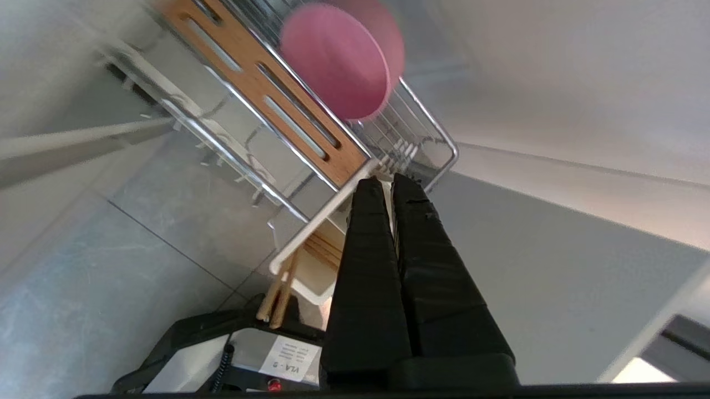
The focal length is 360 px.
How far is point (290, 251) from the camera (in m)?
0.373
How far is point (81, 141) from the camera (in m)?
0.332
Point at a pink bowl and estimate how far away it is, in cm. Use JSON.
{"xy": [331, 50], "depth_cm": 36.6}
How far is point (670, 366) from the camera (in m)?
0.541
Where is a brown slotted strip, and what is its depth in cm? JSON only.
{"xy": [230, 34], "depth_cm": 33.0}
